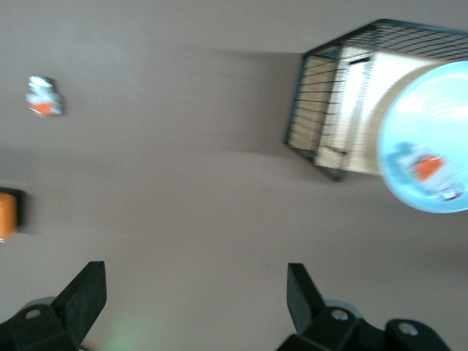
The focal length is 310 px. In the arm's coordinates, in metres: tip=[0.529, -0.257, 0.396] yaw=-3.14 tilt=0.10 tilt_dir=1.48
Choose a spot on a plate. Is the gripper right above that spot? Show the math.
Plate: at (416, 124)
Going straight down, the gripper lands at: (212, 156)
Offset right in the image: about 0.260 m
Offset up in the image: about 0.063 m
Image right, in the arm's axes = (cos(yaw), sin(yaw)) = (cos(-3.14), sin(-3.14)) = (-1.000, -0.002)
Image up, in the arm's axes = (-sin(yaw), cos(yaw)) = (0.002, -1.000)
Move = offset right * image right + offset up * image up = 0.260 * (-1.000, -0.002) + 0.063 * (0.002, -1.000) = (-0.260, -0.064) m
Goal = tip + move = (0.529, -0.257) + (-0.260, -0.064) = (0.269, -0.321) m
Length of the move = sqrt((-0.260)^2 + (-0.064)^2) = 0.268 m
Lined up (within 0.02 m)? 0.268 >= 0.02, so no
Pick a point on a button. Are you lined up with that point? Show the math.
Button: at (428, 168)
Going straight down, the gripper lands at: (212, 156)
Offset right in the image: about 0.276 m
Offset up in the image: about 0.008 m, after correcting for the viewing angle (in raw pixels, the point is below the landing spot)
Image right, in the arm's axes = (cos(yaw), sin(yaw)) = (cos(-3.14), sin(-3.14)) = (-1.000, -0.002)
Image up, in the arm's axes = (-sin(yaw), cos(yaw)) = (0.002, -1.000)
Move = offset right * image right + offset up * image up = 0.276 * (-1.000, -0.002) + 0.008 * (0.002, -1.000) = (-0.276, -0.009) m
Goal = tip + move = (0.529, -0.257) + (-0.276, -0.009) = (0.253, -0.266) m
Length of the move = sqrt((-0.276)^2 + (-0.009)^2) = 0.276 m
Lined up (within 0.02 m)? 0.276 >= 0.02, so no
